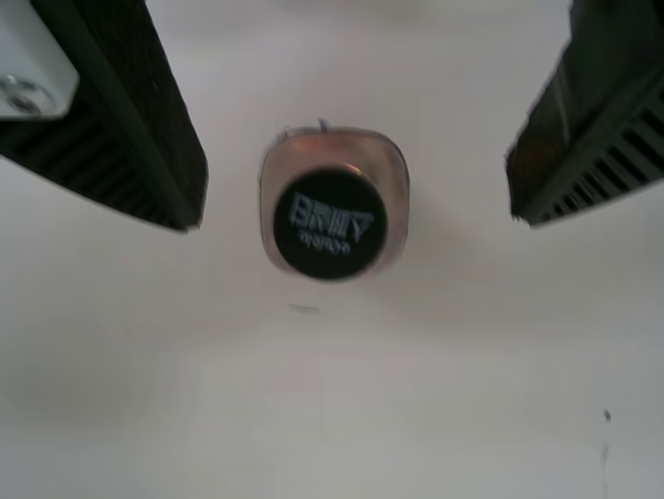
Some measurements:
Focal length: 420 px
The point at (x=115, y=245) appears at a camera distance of 0.314 metres.
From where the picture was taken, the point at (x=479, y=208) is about 0.300 metres away.
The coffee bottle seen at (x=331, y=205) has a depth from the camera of 0.136 metres.
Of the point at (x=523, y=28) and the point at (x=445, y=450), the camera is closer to the point at (x=523, y=28).
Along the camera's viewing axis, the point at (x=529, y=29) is 0.273 metres out.
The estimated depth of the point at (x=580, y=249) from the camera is 0.304 metres.
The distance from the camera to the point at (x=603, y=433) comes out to 0.335 metres.
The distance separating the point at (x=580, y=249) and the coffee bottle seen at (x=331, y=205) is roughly 0.248 metres.
